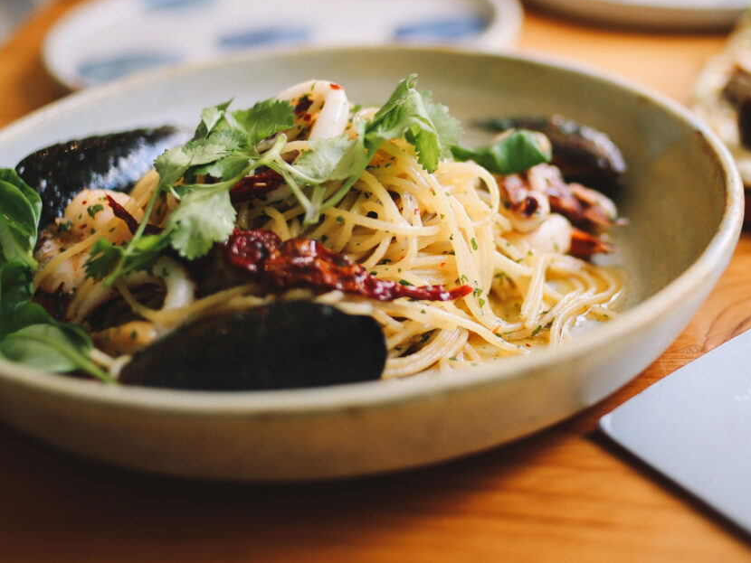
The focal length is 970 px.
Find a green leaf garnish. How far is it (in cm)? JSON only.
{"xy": [32, 328], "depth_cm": 27.9}
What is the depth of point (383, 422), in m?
0.23
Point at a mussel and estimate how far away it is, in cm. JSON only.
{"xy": [264, 351], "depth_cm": 26.0}
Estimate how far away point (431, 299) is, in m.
0.31
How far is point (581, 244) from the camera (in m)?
0.37
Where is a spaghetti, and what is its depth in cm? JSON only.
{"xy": [362, 232], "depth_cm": 33.0}
